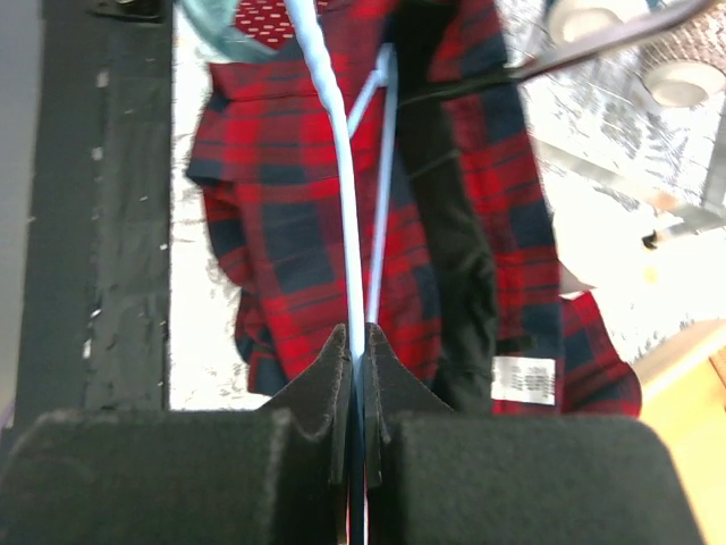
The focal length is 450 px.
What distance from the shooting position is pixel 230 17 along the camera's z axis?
0.452m

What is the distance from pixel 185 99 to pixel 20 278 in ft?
0.739

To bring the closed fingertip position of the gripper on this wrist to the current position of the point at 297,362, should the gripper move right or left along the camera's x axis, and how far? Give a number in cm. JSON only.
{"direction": "left", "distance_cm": 4.4}

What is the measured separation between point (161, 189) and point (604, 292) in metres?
0.481

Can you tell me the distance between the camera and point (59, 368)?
15.07 inches

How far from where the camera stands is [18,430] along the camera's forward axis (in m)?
0.369

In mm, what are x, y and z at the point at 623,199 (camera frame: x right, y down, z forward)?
(308, -93, 524)

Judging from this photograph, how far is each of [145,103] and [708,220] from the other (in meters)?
0.574

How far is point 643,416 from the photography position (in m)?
0.476

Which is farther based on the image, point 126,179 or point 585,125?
point 585,125

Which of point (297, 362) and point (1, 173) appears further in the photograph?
point (1, 173)

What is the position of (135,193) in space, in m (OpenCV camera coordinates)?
(-0.217, -0.080, 0.421)

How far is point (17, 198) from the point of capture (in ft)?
1.312

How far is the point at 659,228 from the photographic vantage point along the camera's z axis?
0.508 metres

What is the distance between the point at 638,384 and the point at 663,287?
0.190 metres

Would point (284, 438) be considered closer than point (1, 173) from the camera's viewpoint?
Yes

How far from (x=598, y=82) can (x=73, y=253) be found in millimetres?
614

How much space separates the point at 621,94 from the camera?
1.802 feet

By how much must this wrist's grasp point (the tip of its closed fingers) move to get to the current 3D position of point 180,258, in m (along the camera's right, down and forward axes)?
(-0.170, -0.037, 0.268)

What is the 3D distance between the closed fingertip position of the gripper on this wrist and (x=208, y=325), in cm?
30.0

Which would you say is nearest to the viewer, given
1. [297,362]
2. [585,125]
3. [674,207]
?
[297,362]

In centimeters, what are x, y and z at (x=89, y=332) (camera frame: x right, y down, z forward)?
(-24.4, 4.8, 39.2)

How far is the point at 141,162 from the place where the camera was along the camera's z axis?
42.6 cm

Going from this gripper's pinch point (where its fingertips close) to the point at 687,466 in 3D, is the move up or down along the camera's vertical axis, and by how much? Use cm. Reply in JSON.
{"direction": "down", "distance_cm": 18.4}

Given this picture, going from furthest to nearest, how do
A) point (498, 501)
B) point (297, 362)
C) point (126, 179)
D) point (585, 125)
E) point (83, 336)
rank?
1. point (585, 125)
2. point (126, 179)
3. point (83, 336)
4. point (297, 362)
5. point (498, 501)

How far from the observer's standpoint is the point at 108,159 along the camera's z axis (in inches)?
16.54

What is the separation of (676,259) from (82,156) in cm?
65.4
